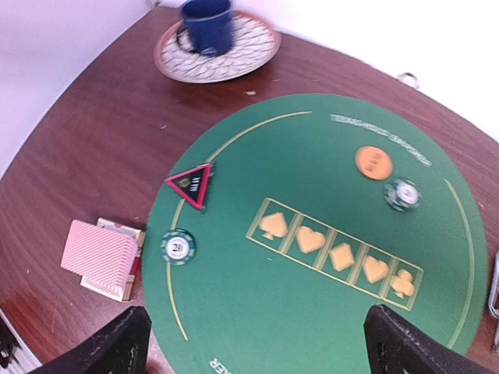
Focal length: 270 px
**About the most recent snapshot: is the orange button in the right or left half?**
right

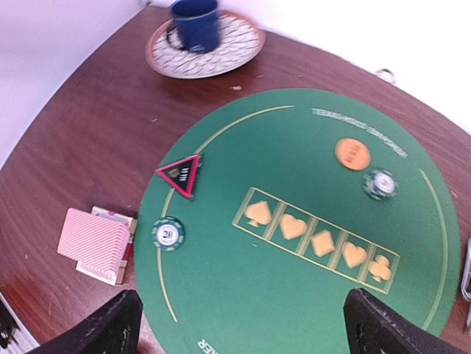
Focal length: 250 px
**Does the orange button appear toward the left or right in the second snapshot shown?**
right

